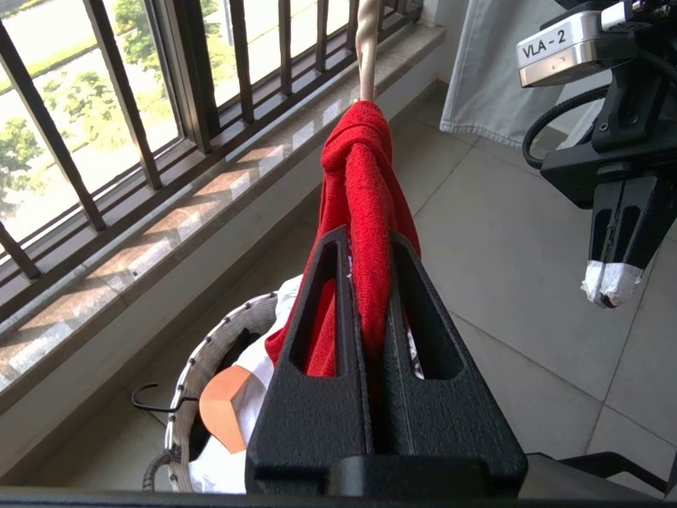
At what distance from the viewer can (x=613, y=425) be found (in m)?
1.016

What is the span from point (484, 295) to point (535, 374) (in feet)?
0.746

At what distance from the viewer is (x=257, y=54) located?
0.990 metres

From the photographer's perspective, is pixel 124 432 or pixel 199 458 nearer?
pixel 199 458

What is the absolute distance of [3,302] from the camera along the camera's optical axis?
2.306 ft

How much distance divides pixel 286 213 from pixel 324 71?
36.6 centimetres

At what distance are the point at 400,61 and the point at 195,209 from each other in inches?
29.73

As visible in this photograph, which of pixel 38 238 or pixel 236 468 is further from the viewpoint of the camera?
pixel 38 238

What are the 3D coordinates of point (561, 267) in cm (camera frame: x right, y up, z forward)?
(60.8, -3.7, 128.0)

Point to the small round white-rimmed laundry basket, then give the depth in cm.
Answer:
[201, 367], 68.4 cm

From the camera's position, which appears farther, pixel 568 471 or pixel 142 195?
pixel 142 195

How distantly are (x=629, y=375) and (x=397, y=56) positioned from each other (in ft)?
3.362

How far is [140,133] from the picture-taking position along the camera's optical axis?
0.765 m

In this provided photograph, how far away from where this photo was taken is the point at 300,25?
1.049 metres

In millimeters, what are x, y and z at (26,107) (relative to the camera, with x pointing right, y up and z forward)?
(-419, 197, 598)

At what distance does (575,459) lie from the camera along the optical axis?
0.746 m

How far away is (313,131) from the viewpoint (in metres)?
1.137

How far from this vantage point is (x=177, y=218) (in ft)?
3.004
